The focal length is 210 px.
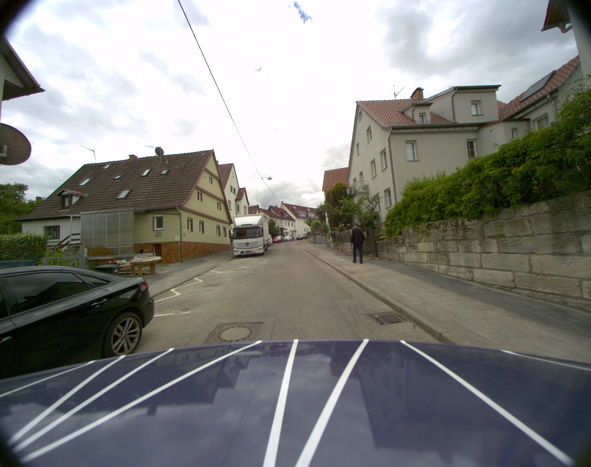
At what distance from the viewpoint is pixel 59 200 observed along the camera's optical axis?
18275 millimetres

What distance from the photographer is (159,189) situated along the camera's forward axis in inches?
689

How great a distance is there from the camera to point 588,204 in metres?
2.78

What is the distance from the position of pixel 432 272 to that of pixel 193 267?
491 inches

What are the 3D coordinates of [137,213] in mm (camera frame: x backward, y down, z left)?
(-15557, -1691, 11922)

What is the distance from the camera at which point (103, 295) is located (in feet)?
9.10

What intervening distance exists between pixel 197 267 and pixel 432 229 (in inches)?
480

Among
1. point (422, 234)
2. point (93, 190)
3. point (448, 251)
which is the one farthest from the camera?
point (93, 190)

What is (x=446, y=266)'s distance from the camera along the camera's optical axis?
5404mm

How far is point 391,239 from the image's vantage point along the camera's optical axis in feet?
29.0

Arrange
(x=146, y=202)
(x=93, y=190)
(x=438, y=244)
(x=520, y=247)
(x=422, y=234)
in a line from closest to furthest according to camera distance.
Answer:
(x=520, y=247)
(x=438, y=244)
(x=422, y=234)
(x=146, y=202)
(x=93, y=190)

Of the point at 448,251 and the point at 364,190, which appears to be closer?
the point at 448,251

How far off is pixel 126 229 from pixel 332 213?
14740mm

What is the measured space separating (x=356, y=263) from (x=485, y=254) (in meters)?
4.82

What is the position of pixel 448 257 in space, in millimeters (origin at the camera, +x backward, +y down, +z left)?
(-5344, 554, -3917)

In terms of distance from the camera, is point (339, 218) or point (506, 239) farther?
point (339, 218)

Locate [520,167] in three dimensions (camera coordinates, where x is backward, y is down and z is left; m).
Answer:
(-3.53, -1.16, -3.80)

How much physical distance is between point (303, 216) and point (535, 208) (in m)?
66.3

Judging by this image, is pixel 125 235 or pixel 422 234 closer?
pixel 422 234

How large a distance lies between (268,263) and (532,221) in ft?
36.5

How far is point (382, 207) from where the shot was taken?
49.5ft

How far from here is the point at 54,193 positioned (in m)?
19.0

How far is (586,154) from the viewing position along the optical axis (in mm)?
2539
